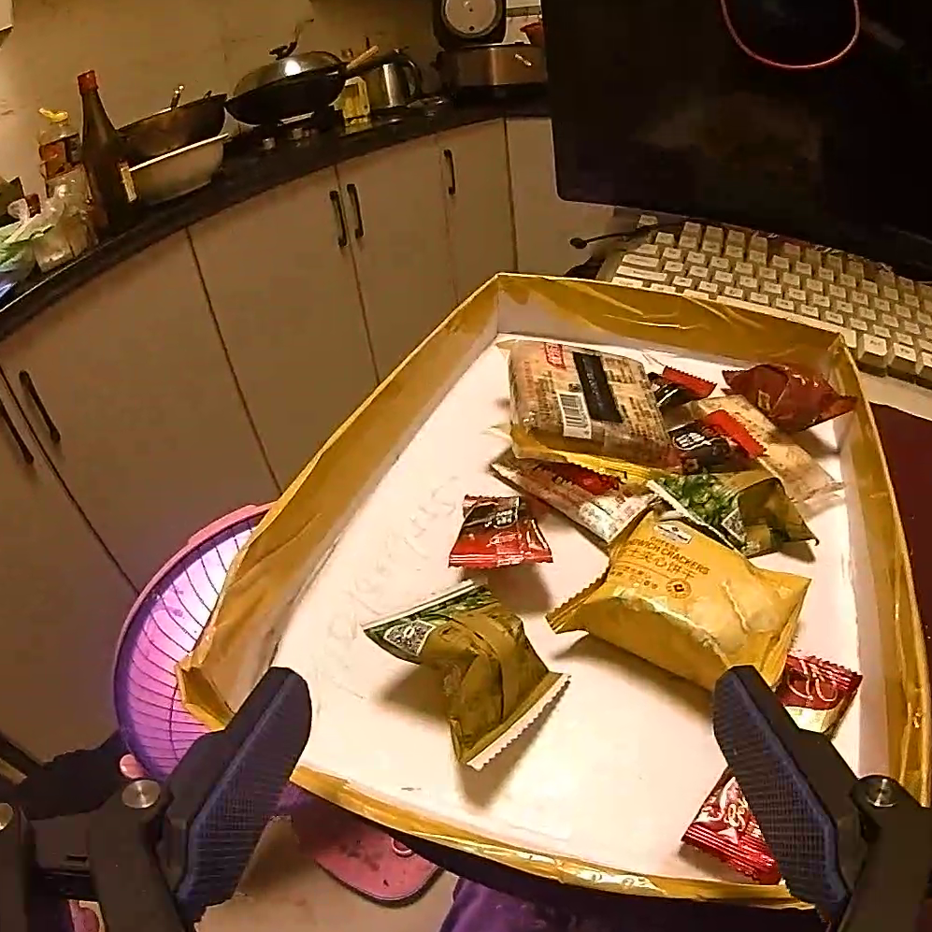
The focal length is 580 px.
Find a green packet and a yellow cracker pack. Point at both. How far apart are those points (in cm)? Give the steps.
Green packet: at (474, 660), depth: about 16.1 cm
Yellow cracker pack: at (680, 604), depth: about 17.5 cm
Offset in the image plane: about 6.5 cm
Depth offset = 17.5 - 16.1 = 1.4 cm
Total distance = sqrt(offset in the image plane^2 + depth offset^2) = sqrt(6.5^2 + 1.4^2) = 6.6 cm
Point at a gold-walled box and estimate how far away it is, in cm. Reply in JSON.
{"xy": [883, 501], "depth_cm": 20.3}
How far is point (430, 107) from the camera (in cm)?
139.0
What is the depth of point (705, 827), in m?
0.15
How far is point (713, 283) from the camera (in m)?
0.38
